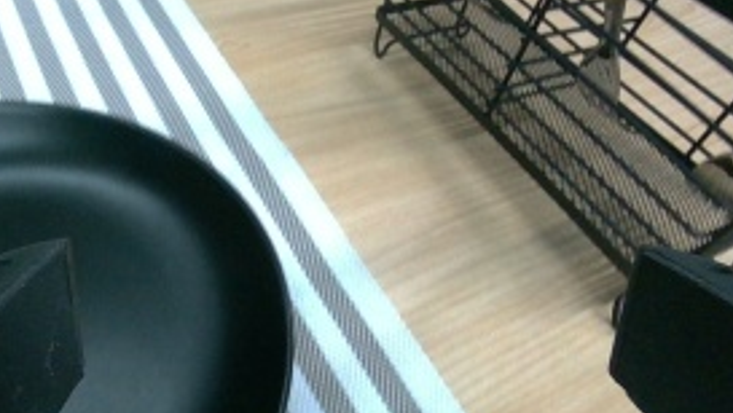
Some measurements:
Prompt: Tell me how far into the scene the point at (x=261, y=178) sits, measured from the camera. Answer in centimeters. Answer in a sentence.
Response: The point at (x=261, y=178) sits 27.1cm from the camera.

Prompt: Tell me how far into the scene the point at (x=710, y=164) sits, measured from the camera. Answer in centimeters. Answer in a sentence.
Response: The point at (x=710, y=164) sits 28.5cm from the camera.

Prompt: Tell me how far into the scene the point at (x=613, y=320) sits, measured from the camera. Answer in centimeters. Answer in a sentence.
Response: The point at (x=613, y=320) sits 26.1cm from the camera.

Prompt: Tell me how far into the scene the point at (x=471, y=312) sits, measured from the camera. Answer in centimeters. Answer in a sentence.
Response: The point at (x=471, y=312) sits 25.0cm from the camera.

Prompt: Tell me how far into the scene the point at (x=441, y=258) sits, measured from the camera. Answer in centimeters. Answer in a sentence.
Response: The point at (x=441, y=258) sits 26.5cm from the camera.

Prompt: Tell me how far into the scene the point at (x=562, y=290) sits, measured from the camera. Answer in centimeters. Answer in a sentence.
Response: The point at (x=562, y=290) sits 26.9cm from the camera.

